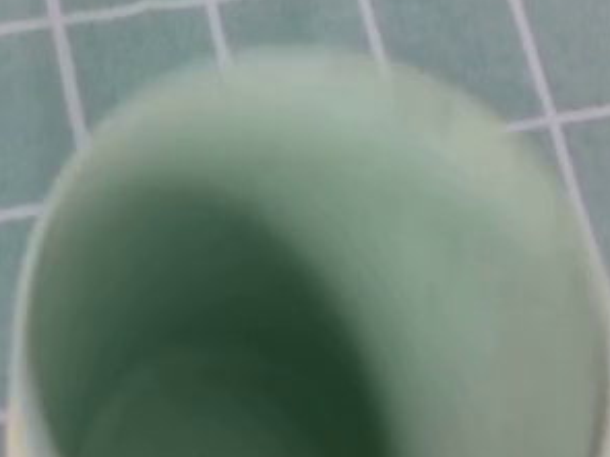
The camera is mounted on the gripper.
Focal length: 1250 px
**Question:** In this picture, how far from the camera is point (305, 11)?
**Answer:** ~333 mm

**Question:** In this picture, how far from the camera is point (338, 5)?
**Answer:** ~336 mm

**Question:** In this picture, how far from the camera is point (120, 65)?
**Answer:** ~317 mm

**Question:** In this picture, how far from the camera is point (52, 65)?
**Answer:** ~313 mm

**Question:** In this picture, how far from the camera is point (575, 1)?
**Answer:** ~351 mm

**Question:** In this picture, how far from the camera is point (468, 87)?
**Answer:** ~336 mm

